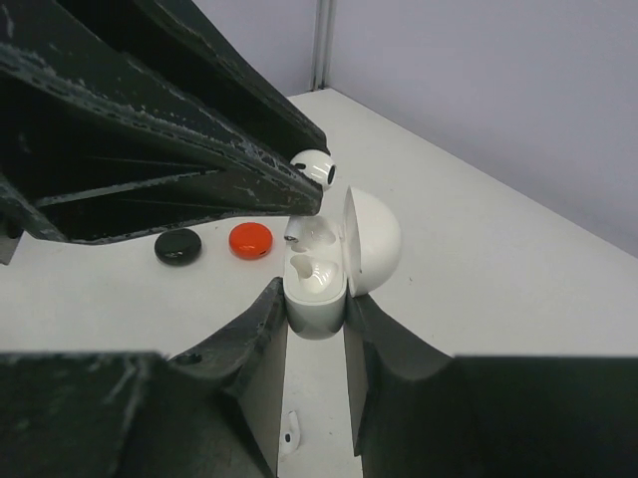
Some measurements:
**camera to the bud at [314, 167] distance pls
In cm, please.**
~12.6 centimetres

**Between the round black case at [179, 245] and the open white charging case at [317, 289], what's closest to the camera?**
the open white charging case

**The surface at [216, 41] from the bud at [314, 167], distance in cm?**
~4.6 centimetres

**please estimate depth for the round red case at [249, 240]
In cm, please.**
~43.0 centimetres

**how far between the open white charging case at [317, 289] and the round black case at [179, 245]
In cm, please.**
~32.7 centimetres

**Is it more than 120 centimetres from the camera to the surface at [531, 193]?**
no

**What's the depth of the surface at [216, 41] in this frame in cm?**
~10.5 centimetres

